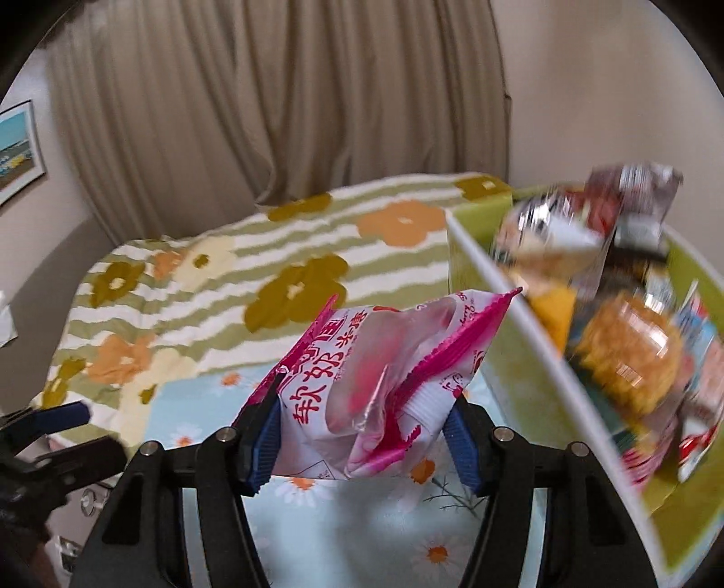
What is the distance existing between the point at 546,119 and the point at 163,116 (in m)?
1.727

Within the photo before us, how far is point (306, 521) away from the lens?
0.181 metres

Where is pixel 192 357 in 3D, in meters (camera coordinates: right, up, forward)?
(-0.417, -0.116, 0.575)

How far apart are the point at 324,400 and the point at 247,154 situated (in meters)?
1.340

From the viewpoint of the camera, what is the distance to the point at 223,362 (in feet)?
1.797

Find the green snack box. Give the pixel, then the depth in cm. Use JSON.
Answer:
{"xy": [521, 308], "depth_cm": 14.0}

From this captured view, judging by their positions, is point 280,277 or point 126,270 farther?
point 126,270

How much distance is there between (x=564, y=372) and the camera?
0.342 feet

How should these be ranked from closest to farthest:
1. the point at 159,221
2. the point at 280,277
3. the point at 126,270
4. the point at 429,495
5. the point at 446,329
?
the point at 446,329, the point at 429,495, the point at 280,277, the point at 126,270, the point at 159,221

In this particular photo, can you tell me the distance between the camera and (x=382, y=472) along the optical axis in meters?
0.087

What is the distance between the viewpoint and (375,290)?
25.62 inches

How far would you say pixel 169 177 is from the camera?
104.5cm

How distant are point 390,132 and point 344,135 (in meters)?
0.221

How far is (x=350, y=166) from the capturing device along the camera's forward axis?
1.227m

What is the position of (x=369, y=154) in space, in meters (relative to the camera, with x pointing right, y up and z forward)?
(0.022, 0.740, 1.185)

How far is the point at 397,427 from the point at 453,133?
1.493 meters

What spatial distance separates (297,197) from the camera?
1.234 m

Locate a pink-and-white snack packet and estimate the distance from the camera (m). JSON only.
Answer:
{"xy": [376, 389], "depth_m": 0.091}

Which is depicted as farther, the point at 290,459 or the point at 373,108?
the point at 373,108
